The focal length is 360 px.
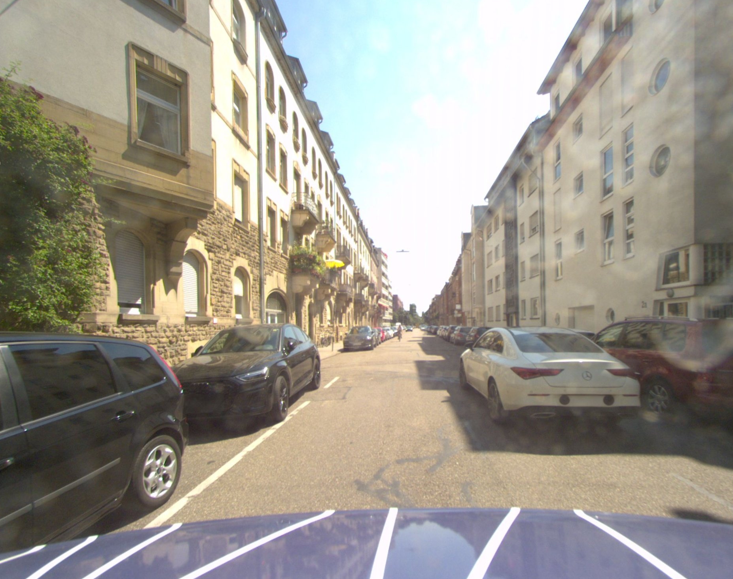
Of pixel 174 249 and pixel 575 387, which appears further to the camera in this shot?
pixel 174 249

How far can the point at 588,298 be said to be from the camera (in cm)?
1613

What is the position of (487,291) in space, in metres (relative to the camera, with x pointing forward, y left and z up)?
(37.32, -12.94, -0.30)

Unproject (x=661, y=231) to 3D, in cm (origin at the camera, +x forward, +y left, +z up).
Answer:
(1143, -979, 193)

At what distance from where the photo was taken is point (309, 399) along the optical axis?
318 inches

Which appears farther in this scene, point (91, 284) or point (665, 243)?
point (665, 243)

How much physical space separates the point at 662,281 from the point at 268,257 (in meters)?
15.8

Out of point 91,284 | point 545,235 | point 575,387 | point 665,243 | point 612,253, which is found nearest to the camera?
point 575,387

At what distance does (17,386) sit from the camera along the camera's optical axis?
355 centimetres

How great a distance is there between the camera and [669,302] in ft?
36.2

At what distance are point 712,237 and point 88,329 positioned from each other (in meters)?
16.0

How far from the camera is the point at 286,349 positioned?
22.1 feet

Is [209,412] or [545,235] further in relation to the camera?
[545,235]

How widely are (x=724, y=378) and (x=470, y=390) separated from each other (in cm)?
382

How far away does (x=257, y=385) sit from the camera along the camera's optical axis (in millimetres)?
5350

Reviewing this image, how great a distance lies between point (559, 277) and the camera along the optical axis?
1967 cm

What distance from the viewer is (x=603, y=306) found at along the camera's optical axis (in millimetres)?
14754

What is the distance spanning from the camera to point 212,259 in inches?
501

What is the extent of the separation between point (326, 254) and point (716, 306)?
79.7ft

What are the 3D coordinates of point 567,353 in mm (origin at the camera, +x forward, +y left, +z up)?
(4688, -2788, -884)

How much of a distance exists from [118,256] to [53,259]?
1.98 meters

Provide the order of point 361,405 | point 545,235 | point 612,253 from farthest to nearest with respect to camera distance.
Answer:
point 545,235 > point 612,253 > point 361,405

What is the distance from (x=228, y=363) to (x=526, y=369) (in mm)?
4688
